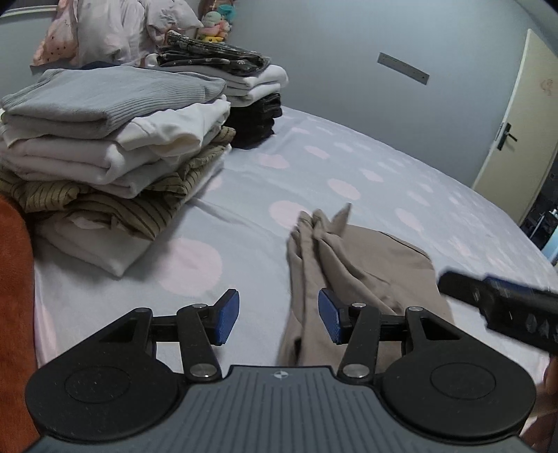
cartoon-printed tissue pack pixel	not visible
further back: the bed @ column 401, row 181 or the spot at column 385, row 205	bed @ column 401, row 181
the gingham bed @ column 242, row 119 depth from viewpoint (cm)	not in frame
